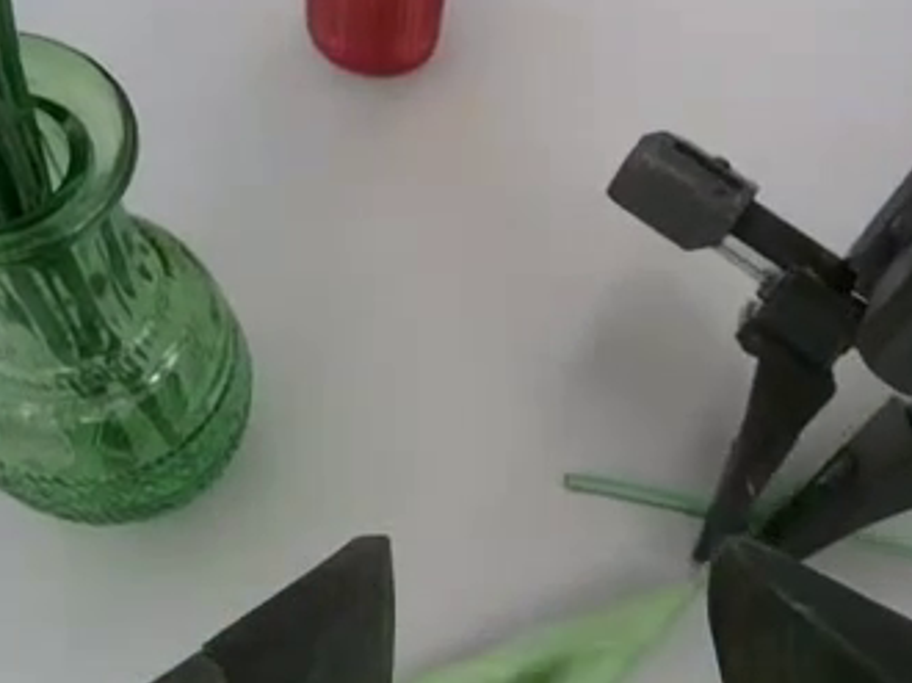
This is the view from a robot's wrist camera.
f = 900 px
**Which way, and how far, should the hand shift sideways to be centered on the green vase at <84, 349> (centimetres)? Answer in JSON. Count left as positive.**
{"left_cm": 8.9}

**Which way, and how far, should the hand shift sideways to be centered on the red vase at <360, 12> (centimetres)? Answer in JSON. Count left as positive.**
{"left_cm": 5.0}

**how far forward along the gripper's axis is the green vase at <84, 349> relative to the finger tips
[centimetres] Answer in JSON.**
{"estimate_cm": 8.0}

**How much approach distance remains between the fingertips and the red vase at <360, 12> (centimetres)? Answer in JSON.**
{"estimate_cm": 24.7}

